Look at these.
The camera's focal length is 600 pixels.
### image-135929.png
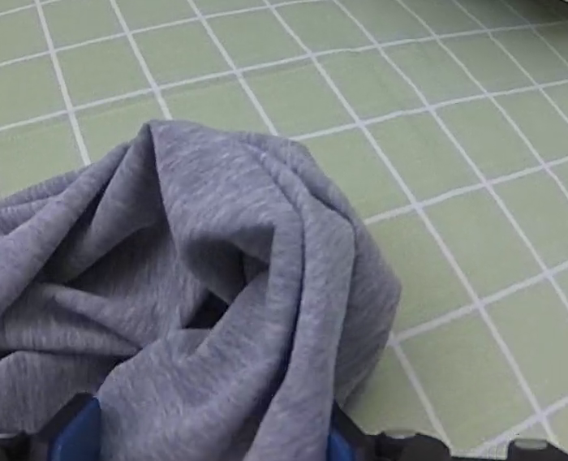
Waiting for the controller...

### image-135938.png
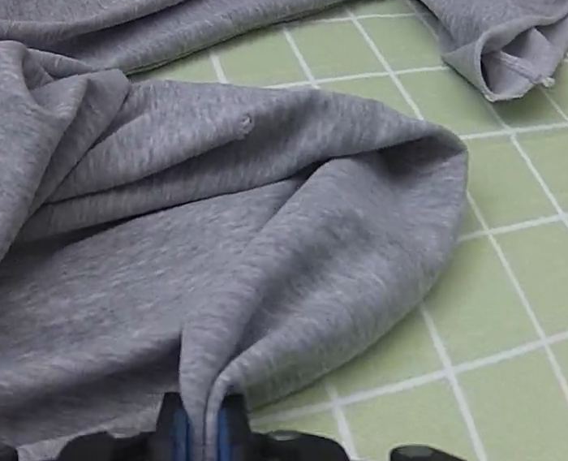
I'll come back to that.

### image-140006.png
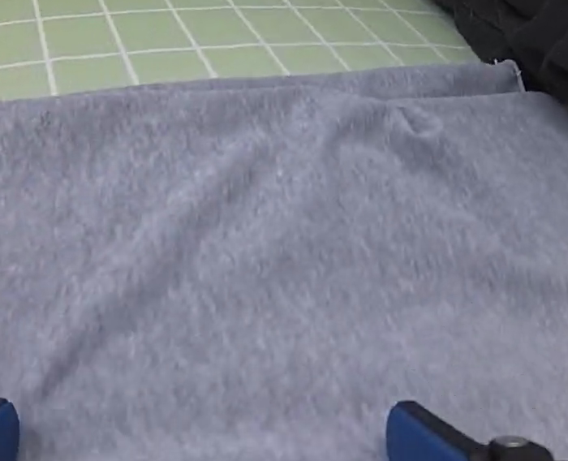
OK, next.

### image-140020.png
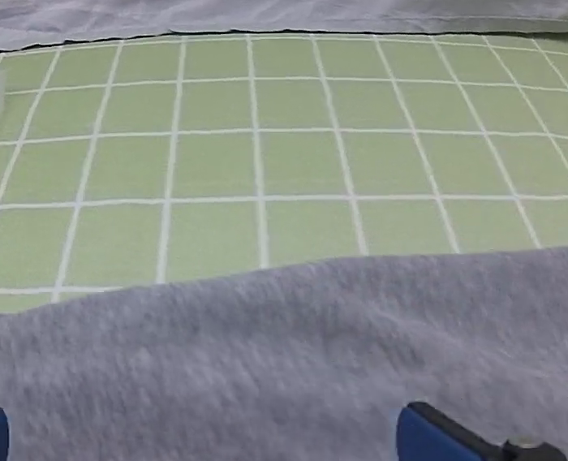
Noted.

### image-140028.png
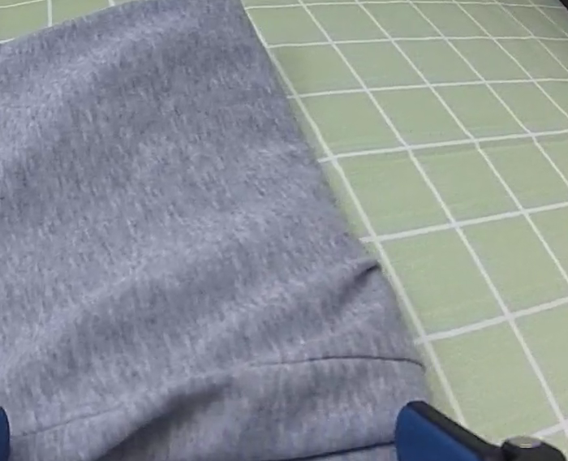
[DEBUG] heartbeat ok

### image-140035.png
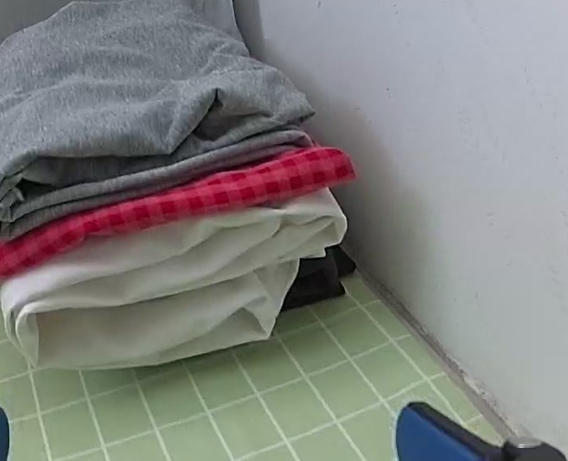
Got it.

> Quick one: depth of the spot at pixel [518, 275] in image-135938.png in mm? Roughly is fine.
204mm
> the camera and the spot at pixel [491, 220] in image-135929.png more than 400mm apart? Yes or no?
No
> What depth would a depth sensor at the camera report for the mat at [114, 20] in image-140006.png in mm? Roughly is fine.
310mm
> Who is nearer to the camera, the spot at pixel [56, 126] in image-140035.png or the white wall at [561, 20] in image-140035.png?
The white wall at [561, 20] in image-140035.png
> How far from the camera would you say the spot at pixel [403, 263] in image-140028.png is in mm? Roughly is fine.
231mm
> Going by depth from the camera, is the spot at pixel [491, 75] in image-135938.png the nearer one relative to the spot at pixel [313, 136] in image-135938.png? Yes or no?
No
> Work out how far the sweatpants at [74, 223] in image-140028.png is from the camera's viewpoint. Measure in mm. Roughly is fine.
213mm
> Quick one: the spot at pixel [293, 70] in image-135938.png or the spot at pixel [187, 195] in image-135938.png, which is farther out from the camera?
The spot at pixel [293, 70] in image-135938.png
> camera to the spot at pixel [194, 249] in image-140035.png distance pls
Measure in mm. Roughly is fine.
387mm
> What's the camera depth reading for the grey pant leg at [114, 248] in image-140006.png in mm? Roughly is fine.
194mm
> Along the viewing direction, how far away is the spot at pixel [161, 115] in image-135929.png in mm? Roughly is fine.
247mm
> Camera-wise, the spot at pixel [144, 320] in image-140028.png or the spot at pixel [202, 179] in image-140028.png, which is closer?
The spot at pixel [144, 320] in image-140028.png
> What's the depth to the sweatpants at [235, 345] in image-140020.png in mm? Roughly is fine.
175mm
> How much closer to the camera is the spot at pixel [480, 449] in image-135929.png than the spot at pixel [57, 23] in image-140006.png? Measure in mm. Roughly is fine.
119mm
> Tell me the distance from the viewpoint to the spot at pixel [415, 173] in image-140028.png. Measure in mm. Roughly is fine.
266mm
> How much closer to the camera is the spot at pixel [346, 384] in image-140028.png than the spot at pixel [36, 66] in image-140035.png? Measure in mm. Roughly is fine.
262mm
